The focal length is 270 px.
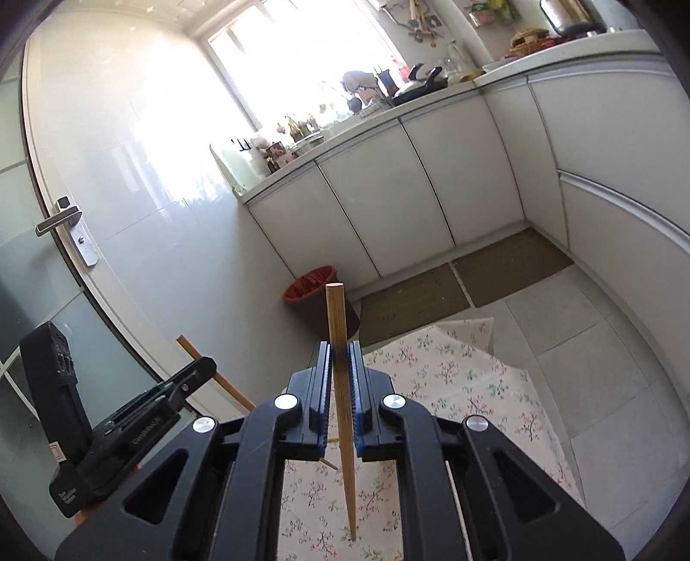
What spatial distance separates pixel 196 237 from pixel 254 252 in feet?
1.071

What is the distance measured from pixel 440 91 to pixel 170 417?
121.7 centimetres

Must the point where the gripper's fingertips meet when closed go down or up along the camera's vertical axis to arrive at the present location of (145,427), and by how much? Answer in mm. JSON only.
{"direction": "down", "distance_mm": 41}

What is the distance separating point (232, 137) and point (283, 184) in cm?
55.6

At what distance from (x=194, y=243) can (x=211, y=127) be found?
2.456ft

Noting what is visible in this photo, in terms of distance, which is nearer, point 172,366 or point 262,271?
point 172,366

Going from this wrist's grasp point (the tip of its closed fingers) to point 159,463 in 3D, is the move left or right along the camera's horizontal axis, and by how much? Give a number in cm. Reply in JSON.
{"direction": "left", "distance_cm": 5.0}

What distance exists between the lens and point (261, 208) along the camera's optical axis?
46.67 inches

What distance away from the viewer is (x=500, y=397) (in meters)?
0.374

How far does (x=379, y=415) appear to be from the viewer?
0.253ft

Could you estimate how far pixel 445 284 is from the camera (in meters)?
1.138

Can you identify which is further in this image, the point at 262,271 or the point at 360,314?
the point at 360,314

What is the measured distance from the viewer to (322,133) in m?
1.416

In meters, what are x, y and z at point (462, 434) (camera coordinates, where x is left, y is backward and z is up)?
(-0.036, -0.064, -0.044)

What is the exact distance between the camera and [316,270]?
49.56 inches

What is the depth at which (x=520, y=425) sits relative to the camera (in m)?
0.309

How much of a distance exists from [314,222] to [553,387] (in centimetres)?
113.3

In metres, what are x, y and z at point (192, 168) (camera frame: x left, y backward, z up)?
(0.611, -0.901, 0.481)

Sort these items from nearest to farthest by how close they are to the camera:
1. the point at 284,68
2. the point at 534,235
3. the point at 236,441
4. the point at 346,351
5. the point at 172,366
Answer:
the point at 236,441 → the point at 346,351 → the point at 172,366 → the point at 534,235 → the point at 284,68

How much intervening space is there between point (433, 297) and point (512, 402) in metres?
0.786

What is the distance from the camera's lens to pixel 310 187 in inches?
43.70

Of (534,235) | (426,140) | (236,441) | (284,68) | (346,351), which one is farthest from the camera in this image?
(284,68)

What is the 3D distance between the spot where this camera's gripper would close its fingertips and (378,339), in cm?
99.3

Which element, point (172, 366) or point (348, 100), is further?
point (348, 100)

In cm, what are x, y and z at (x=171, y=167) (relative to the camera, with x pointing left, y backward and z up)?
(64.2, -79.3, 44.9)

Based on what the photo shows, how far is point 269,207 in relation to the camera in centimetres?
118.1

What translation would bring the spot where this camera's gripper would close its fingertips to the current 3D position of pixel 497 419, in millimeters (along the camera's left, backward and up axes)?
(-261, -217, -187)
